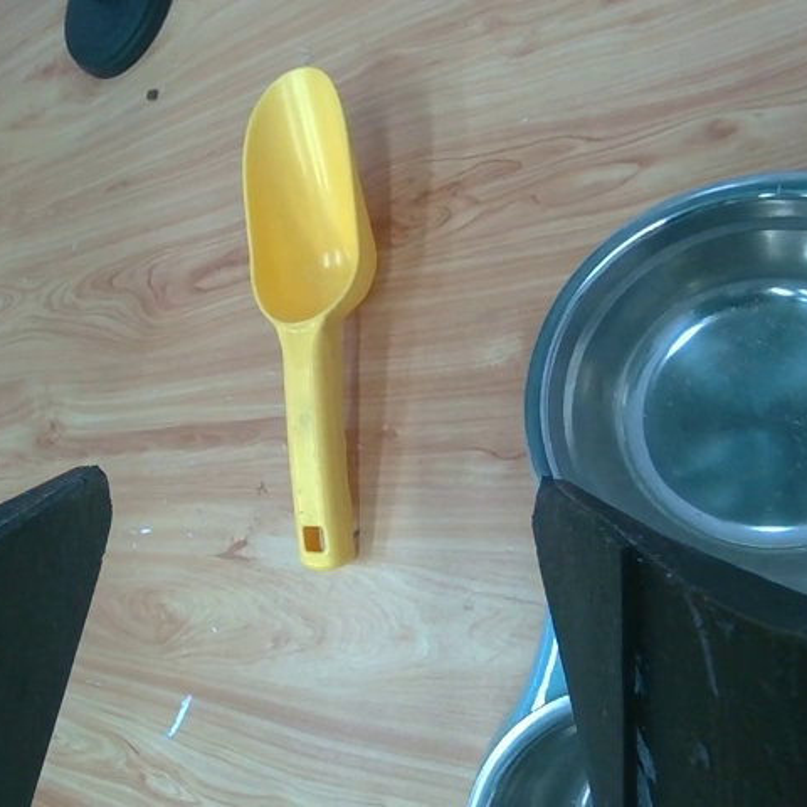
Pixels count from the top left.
Question: how far left-right is the yellow scoop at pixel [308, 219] relative to the hand
Answer: Something like 0.014 m left.

Question: how far till the fingertips are even with the yellow scoop
Answer: The yellow scoop is 0.206 m ahead.

